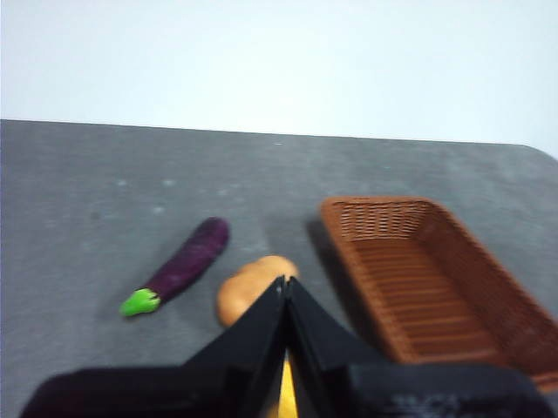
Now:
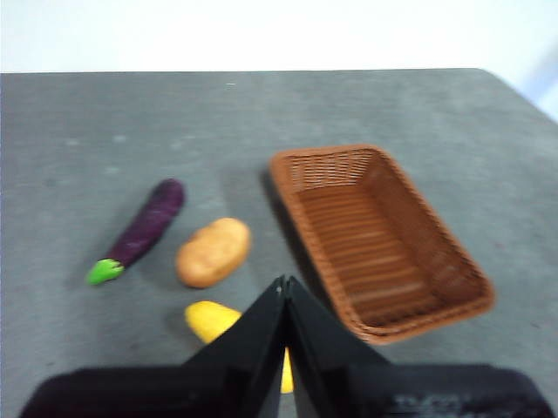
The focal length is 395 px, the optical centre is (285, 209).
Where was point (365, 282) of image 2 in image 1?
[428, 343]
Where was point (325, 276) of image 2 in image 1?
[385, 325]
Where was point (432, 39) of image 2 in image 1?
[477, 113]
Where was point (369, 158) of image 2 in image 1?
[423, 211]
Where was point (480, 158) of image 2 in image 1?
[540, 225]
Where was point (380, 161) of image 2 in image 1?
[436, 215]
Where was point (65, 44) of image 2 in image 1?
[127, 99]
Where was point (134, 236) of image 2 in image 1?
[175, 269]
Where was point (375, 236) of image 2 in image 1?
[435, 294]
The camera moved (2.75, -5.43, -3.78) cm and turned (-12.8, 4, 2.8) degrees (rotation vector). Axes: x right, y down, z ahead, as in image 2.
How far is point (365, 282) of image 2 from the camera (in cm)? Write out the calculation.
In image 1: (428, 343)
Lens distortion: small
Without the rotation = (428, 343) rotated by (12.8, -4, -2.8) degrees = (396, 242)
Disparity in y = 242 - 282 = -40 px
Pixels from centre = 242 - 209 = 33 px
Depth = (focal length * move down - pixels from centre * move ahead) / disparity = (395 * (-5.43) - 33 * (-3.78)) / (-40) = (-2144.85 - (-124.74)) / (-40) = -2020.11 / (-40) = 50.5 cm
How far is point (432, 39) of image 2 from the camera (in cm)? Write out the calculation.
In image 1: (477, 113)
Lens distortion: small
Without the rotation = (477, 113) rotated by (12.8, -4, -2.8) degrees = (451, 8)
Disparity in y = 8 - 39 = -31 px
Pixels from centre = 8 - 209 = -201 px
Depth = (focal length * move down - pixels from centre * move ahead) / disparity = (395 * (-5.43) - (-201) * (-3.78)) / (-31) = (-2144.85 - 759.78) / (-31) = -2904.63 / (-31) = 93.7 cm
